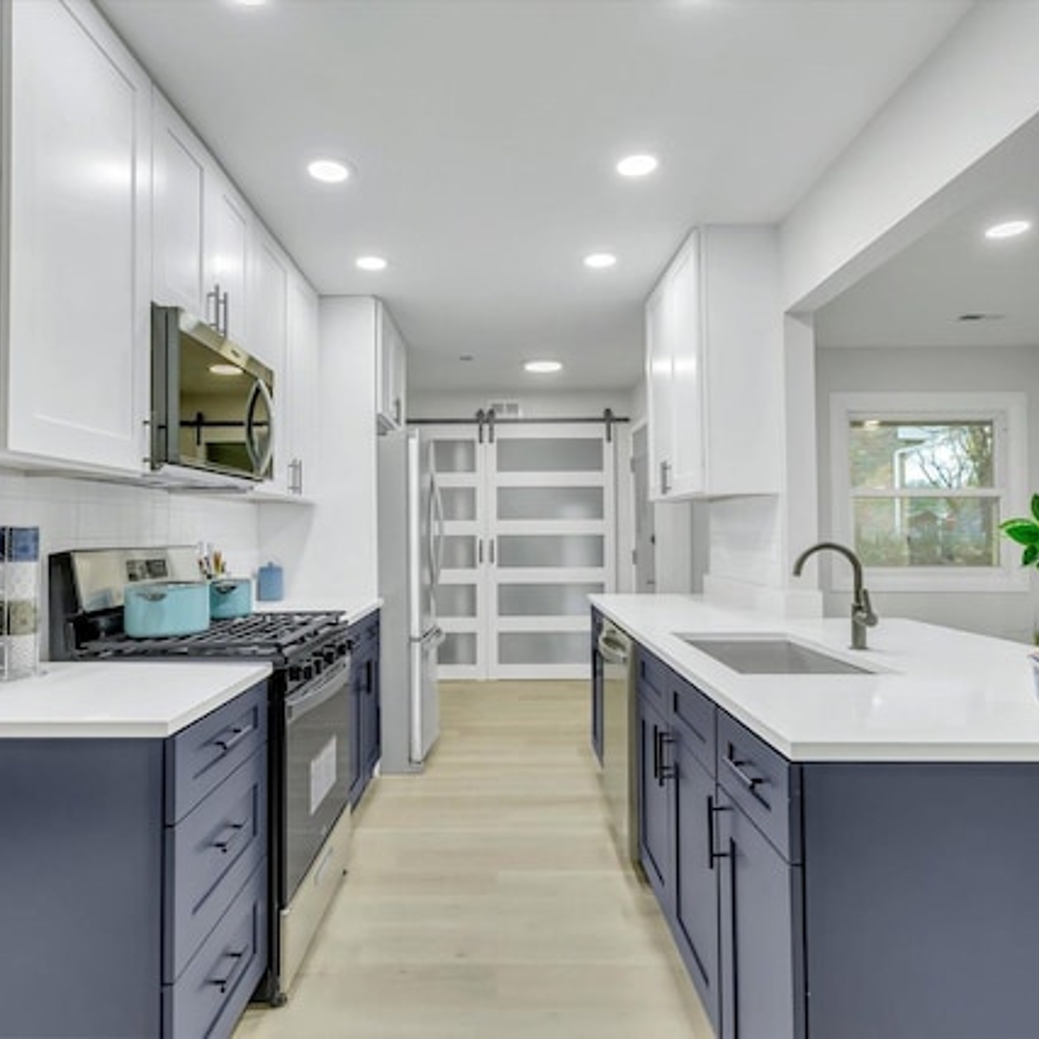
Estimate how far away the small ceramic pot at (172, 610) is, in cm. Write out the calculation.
Edges: (123, 610), (210, 610)
True size ≈ 26.4 cm
Size in pixels = 210 − 123 = 87 px
Focal length ≈ 760 px
Depth = focal length × true size ÷ size in pixels = 760 × 26.4 ÷ 87 = 230.6 cm
